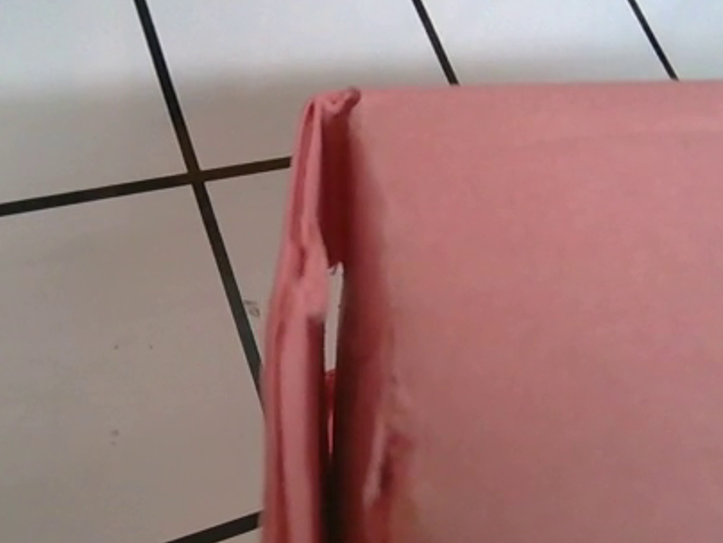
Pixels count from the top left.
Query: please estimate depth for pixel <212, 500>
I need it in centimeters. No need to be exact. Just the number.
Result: 18
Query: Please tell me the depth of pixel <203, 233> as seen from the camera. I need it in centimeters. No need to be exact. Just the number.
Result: 21
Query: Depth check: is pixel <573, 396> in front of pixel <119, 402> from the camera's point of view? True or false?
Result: true
